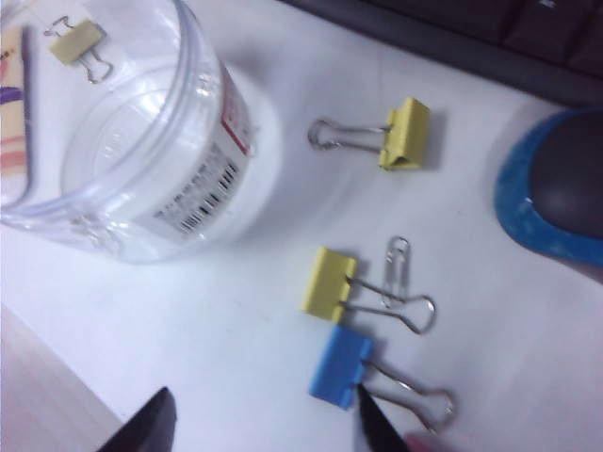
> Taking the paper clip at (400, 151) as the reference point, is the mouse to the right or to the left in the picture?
Right.
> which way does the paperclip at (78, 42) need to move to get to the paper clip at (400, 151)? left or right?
Right.
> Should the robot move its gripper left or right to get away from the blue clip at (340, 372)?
Left.
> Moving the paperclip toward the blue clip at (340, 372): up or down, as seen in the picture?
Down.
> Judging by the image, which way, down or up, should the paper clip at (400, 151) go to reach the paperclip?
Up.
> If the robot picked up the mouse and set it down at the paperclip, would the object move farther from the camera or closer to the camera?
Farther.
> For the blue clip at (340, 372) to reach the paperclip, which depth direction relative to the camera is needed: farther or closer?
Farther.
